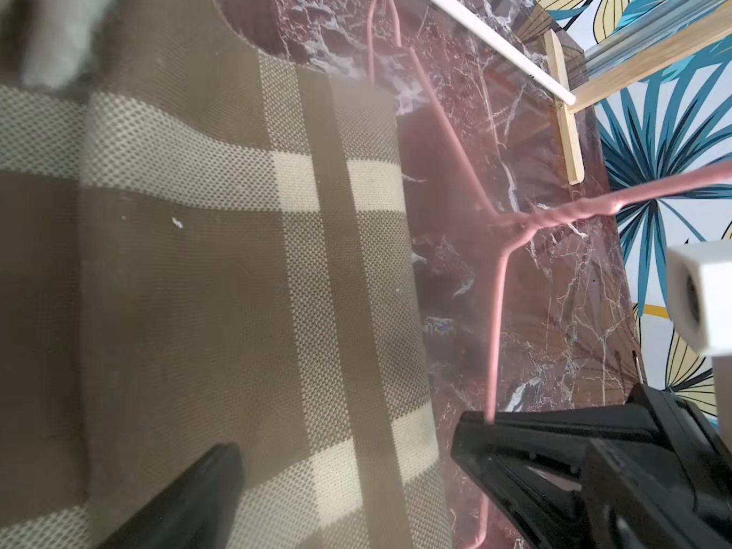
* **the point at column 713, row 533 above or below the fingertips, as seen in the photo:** below
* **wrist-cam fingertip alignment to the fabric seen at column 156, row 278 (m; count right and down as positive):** (-0.103, -0.014)
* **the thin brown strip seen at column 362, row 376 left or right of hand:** left
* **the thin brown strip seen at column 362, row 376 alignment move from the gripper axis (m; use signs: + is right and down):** (-0.026, 0.061)
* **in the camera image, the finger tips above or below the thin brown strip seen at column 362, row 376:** below
